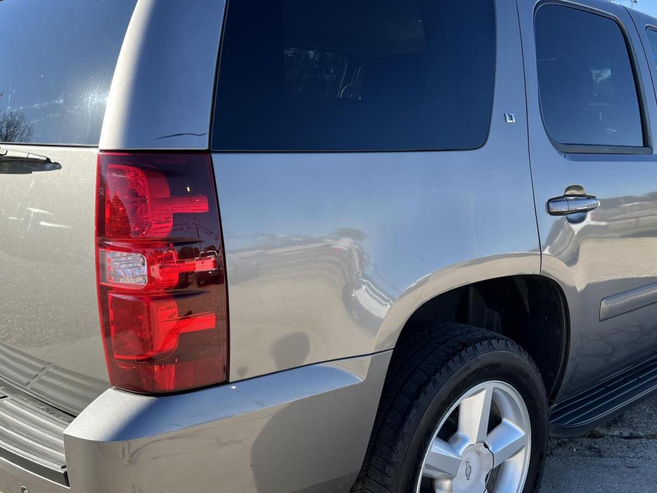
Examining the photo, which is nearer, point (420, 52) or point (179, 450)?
point (179, 450)

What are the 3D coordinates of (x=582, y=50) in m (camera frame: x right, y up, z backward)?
(1.01, 0.78, -2.88)

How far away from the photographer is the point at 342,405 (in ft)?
5.99

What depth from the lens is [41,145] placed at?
70.2 inches

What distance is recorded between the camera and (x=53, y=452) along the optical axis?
1.71 m

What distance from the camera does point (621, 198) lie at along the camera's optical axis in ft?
8.89

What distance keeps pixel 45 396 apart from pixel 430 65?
1.47 metres

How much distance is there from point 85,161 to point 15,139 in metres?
0.40

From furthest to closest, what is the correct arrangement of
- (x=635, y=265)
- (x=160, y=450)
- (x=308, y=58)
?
(x=635, y=265), (x=308, y=58), (x=160, y=450)

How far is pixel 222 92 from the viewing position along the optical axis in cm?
168

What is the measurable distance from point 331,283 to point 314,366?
8.3 inches

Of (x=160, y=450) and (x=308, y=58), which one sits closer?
(x=160, y=450)

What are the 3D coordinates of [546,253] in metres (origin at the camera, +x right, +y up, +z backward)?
(0.72, -0.03, -2.39)

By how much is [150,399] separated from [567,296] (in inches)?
61.7

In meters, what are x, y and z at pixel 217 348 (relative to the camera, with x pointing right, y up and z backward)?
(-0.25, -0.23, -1.62)

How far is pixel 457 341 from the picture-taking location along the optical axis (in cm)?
216

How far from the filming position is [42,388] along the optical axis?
1935mm

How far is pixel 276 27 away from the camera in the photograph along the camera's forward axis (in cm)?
182

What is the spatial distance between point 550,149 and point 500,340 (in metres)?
0.70

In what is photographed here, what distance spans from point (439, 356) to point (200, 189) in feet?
2.95

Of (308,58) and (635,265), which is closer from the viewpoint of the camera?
(308,58)

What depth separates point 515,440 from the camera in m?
2.38

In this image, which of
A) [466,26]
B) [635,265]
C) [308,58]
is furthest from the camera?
[635,265]
